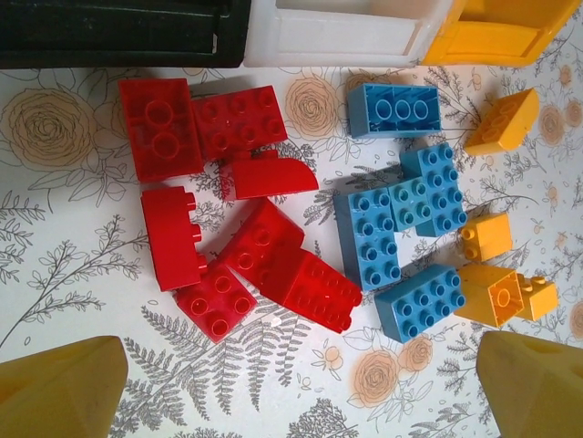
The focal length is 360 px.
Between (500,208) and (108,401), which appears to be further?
(500,208)

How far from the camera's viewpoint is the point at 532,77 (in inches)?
12.92

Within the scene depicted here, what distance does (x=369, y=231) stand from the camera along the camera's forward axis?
0.744 feet

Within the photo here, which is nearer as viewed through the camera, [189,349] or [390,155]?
[189,349]

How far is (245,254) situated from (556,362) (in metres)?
0.14

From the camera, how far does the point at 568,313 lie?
1.162 feet

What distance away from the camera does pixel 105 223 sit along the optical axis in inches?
7.21

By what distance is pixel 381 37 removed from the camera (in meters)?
0.21

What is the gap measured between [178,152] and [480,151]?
0.771 ft

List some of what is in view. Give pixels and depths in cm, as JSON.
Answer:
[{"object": "red bricks", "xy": [252, 247], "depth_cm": 19.6}, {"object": "light blue bricks", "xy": [401, 228], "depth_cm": 24.0}]

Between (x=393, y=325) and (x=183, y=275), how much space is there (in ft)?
0.49

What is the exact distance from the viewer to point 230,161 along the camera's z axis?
0.622ft

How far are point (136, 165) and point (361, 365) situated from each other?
196 millimetres

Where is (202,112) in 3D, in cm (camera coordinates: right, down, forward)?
(-4.7, -5.5, 18.1)

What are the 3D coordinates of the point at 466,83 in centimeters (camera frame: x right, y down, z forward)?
(14.3, -11.3, 29.2)

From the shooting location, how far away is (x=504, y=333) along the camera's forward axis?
85 mm

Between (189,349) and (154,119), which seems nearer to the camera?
(154,119)

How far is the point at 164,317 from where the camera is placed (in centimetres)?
19.5
